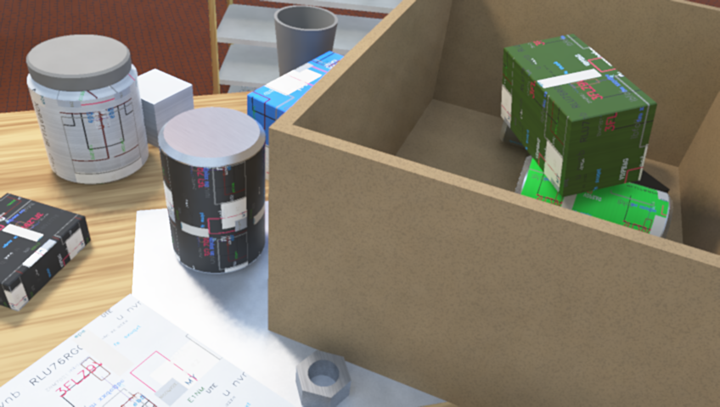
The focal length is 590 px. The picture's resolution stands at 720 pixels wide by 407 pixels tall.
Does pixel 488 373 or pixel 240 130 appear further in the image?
pixel 240 130

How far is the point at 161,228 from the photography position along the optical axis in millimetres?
496

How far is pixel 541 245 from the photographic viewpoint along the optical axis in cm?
29.6

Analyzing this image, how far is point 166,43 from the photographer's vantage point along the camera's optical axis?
2459mm

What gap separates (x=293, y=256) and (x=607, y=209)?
26.7cm

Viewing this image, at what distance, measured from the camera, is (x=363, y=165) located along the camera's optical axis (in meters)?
0.310

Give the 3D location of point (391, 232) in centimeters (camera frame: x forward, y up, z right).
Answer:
(32.9, -1.6, 1.8)

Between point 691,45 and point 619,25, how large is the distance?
7.0 centimetres

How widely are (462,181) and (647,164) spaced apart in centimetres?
43.7

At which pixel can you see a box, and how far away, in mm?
[35,246], 429 mm

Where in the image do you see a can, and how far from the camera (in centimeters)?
(215, 188), 40.6 centimeters

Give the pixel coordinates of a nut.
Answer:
[323,368]

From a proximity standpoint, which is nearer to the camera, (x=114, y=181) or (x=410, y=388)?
(x=410, y=388)

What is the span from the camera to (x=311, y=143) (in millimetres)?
315

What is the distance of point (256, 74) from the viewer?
1988 mm

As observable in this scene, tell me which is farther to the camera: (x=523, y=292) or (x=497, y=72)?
(x=497, y=72)

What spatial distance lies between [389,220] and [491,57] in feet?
1.299

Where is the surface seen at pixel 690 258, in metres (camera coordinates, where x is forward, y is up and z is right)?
(0.270, -0.025, 0.150)

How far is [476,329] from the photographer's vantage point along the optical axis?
34.6cm

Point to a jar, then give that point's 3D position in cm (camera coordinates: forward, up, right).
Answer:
(88, 108), at (47.9, 7.7, -21.9)

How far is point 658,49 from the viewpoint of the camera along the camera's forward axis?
0.589m
